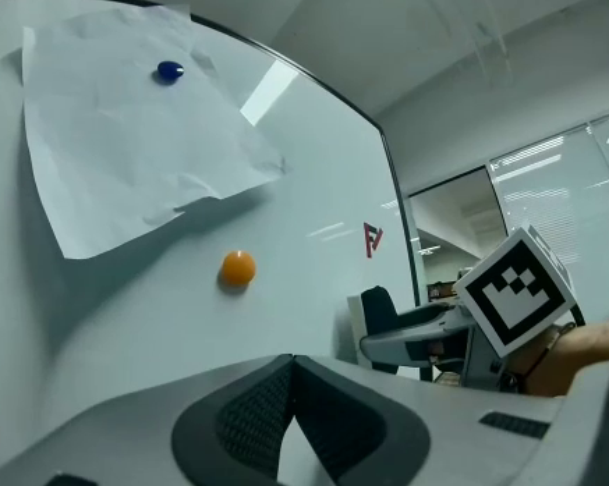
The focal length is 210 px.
Question: Work out whether pixel <170, 209> or pixel <255, 89> is the more distant one.
(A) pixel <255, 89> (B) pixel <170, 209>
Answer: (A) pixel <255, 89>

Question: Work out whether pixel <379, 347> or pixel <376, 71> is the more distant one.
(A) pixel <376, 71> (B) pixel <379, 347>
Answer: (A) pixel <376, 71>

Question: Checking: how far is pixel <170, 209> from pixel <379, 347>?
(A) 39.6 centimetres (B) 22.2 centimetres
Answer: (B) 22.2 centimetres

Question: What is the Euclidean distance between pixel <453, 346> and pixel <212, 295>?
(A) 20.6 centimetres (B) 58.1 centimetres (C) 12.3 centimetres (D) 34.6 centimetres
Answer: (A) 20.6 centimetres

